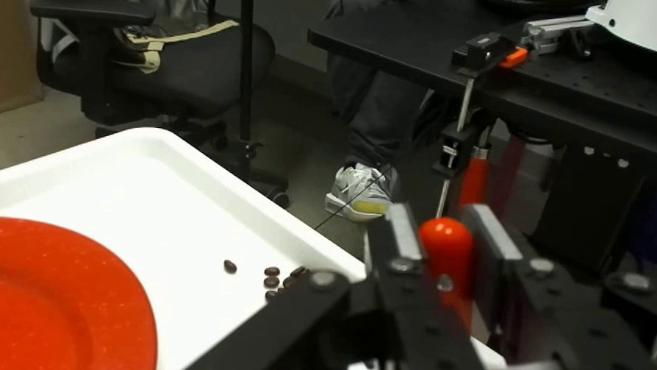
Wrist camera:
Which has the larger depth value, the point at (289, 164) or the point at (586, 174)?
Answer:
the point at (289, 164)
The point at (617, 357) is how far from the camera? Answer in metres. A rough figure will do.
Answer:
about 0.1 meters
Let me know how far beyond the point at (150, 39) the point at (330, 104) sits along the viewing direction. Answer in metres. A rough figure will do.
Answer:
about 1.0 meters
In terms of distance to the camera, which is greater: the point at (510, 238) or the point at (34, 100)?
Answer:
the point at (34, 100)
